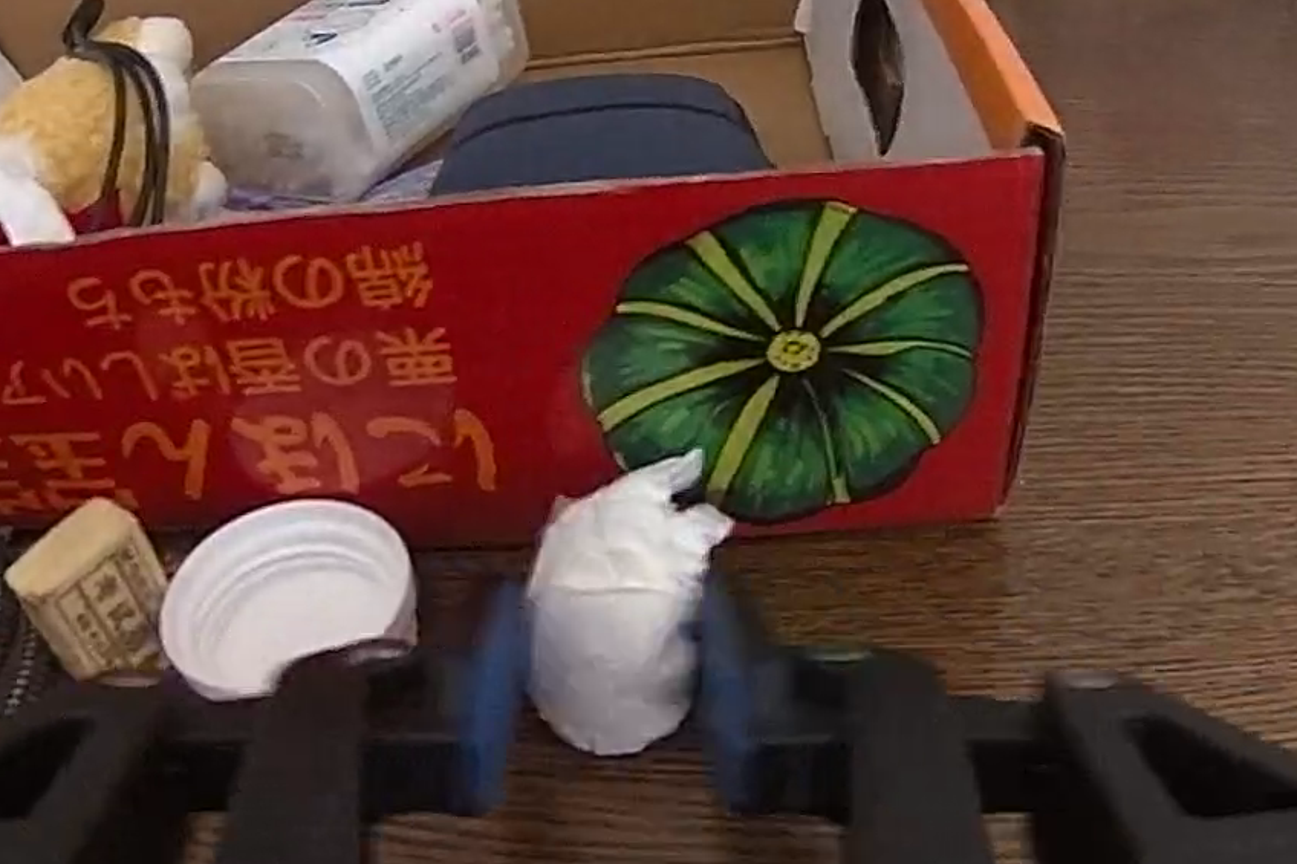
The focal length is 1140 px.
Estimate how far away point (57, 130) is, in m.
0.256
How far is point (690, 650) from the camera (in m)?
0.141
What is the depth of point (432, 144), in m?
0.327
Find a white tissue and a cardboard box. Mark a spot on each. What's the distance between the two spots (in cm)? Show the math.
White tissue: at (617, 575), depth ≈ 14.1 cm
Cardboard box: at (829, 320), depth ≈ 16.0 cm
Difference across the image ≈ 4.4 cm
Depth difference = 16.0 − 14.1 = 1.9 cm
Total distance = √(difference across the image² + depth difference²) = √(4.4² + 1.9²) = 4.8 cm
